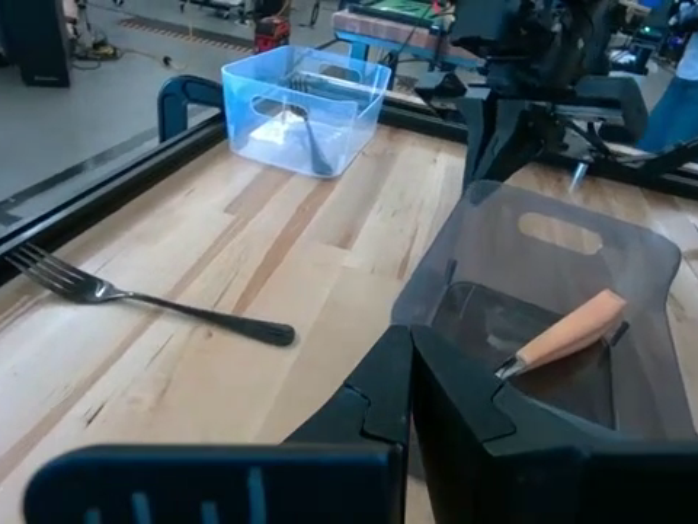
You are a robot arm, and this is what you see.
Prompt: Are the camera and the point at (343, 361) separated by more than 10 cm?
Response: yes

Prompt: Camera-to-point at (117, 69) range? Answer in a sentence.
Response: Relative to the camera, the point at (117, 69) sits at a depth of 348.3 cm.

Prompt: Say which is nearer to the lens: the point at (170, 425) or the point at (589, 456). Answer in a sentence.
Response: Between the point at (170, 425) and the point at (589, 456), the one more in the foreground is the point at (589, 456).

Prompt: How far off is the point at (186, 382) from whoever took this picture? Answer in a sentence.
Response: The estimated depth of the point at (186, 382) from the camera is 25.1 cm.

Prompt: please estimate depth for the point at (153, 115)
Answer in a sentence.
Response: The camera depth at the point at (153, 115) is 288.9 cm.

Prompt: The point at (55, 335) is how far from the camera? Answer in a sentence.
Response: Looking through the camera, the point at (55, 335) is about 26.4 cm away.

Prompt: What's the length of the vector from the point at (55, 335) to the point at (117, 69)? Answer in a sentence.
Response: The distance from the point at (55, 335) to the point at (117, 69) is 384.2 cm.

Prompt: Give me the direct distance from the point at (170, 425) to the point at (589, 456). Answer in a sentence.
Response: From the point at (170, 425) to the point at (589, 456) it is 22.8 cm.

